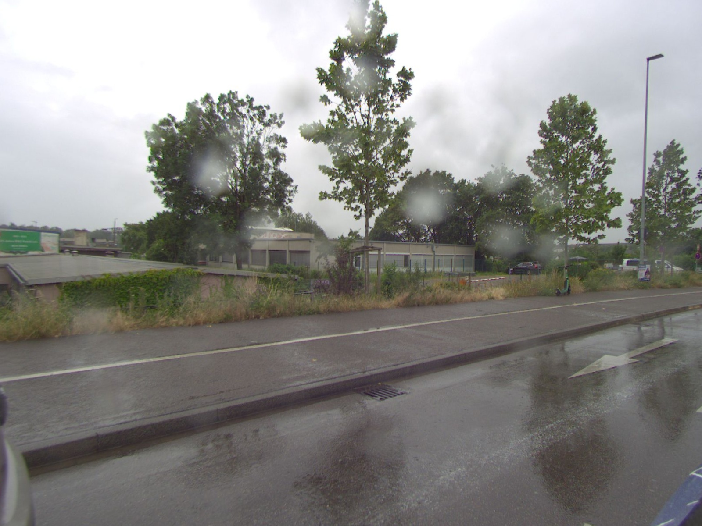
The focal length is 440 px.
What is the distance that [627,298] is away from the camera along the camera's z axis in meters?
16.5

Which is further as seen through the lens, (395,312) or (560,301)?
(560,301)

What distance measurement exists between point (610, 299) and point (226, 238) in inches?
1095

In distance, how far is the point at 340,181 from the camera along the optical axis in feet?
43.3

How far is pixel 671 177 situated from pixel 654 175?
3.32 feet

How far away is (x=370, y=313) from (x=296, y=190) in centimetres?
2837

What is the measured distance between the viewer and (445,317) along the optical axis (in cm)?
994

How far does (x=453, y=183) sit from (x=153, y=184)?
2026 inches

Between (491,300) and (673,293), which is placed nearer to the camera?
(491,300)

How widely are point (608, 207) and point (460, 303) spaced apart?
9.99m

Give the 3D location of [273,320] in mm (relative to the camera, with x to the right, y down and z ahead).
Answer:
(-1539, 1096, 8680)

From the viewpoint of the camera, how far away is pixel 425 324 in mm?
8909

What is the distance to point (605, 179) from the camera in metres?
19.5

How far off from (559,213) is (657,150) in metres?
12.7

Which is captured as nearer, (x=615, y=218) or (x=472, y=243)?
(x=615, y=218)

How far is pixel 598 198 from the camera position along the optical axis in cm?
1971

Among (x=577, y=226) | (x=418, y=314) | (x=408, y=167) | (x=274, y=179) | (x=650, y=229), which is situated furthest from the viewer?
(x=274, y=179)

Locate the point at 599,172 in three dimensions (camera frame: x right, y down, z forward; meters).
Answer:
(11.22, -3.95, 19.51)

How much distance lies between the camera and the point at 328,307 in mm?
10257

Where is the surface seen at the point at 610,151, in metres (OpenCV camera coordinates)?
(11.40, -4.75, 19.01)

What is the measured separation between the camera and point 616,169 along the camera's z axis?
19.3 meters

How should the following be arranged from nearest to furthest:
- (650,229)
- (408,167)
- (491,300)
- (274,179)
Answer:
(408,167) < (491,300) < (650,229) < (274,179)

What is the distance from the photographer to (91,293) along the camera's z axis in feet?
56.2
